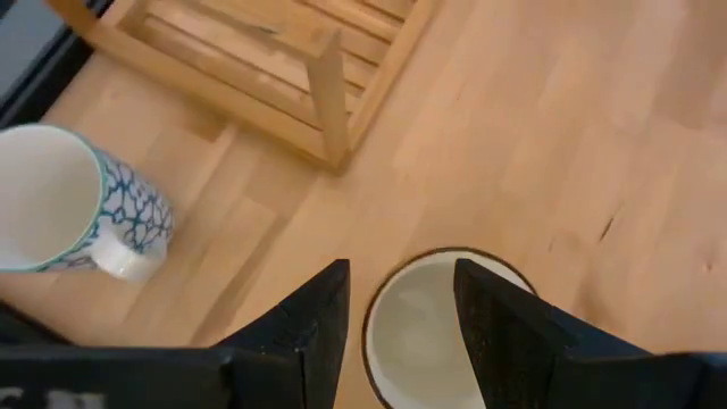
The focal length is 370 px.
**Question:** If only the left half of the picture were blacked out, would the blue-patterned mug at (68, 199) be mostly blacked out too?
**Answer:** yes

**Question:** If the cream mug at (432, 330) is dragged toward the blue-patterned mug at (68, 199), which side of the cream mug at (432, 330) trails, left or right?
**Answer:** right

